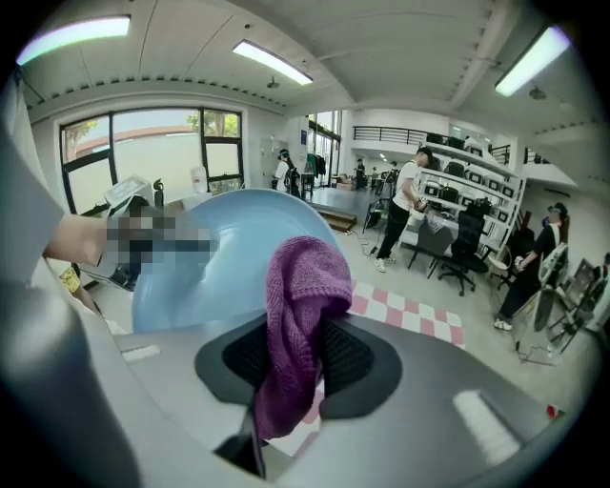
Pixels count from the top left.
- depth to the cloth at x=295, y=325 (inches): 3.4
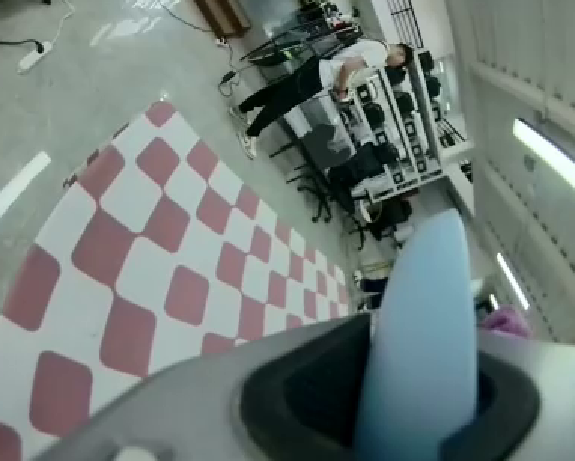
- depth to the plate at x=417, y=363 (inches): 2.6
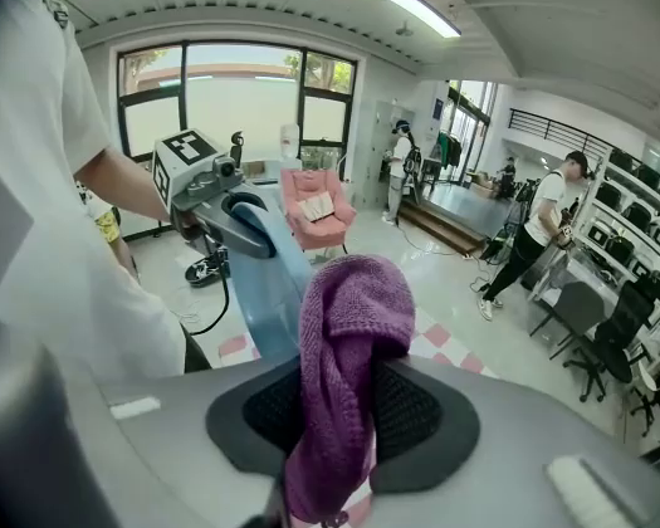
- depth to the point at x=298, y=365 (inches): 3.4
